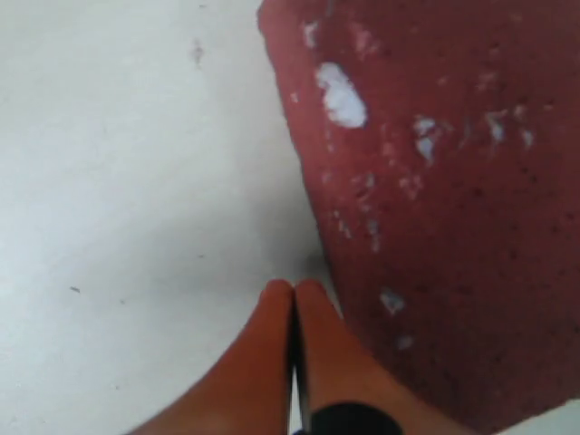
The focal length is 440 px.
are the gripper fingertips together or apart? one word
Together
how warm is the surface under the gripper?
I can't tell its temperature from a photo.
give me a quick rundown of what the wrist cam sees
A dark red, brick-like slab with pale, worn-looking patches fills much of the right side. It's on a whitish surface with a few small specks. Orange gripper fingers come in from the bottom edge.
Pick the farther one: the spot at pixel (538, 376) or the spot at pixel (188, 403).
spot at pixel (538, 376)
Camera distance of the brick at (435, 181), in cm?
9.7
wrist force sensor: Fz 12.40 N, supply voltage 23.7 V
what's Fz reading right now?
Fz is reading 12.40 N.
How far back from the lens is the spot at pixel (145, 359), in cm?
13.8
